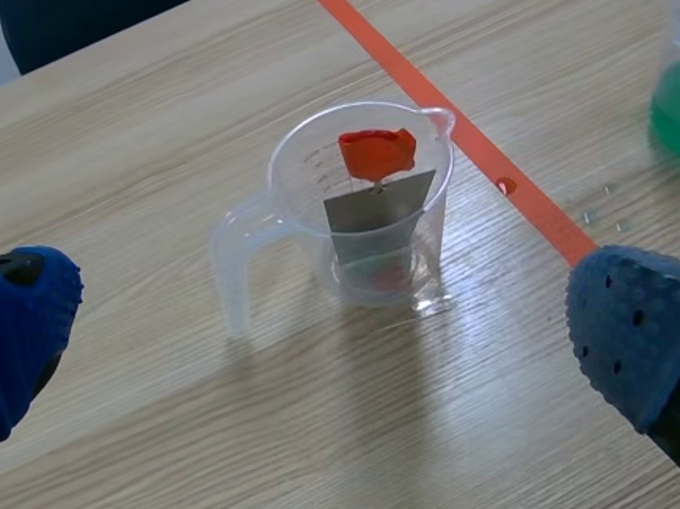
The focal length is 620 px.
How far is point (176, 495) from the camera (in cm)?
31.6
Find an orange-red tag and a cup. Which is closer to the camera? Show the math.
Orange-red tag: pixel (376, 154), depth ~ 19.5 cm
Cup: pixel (372, 264), depth ~ 30.8 cm
Comparison: 19.5 < 30.8
Closer to the camera: orange-red tag
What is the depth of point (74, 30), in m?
0.606
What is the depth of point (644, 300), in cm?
9.0
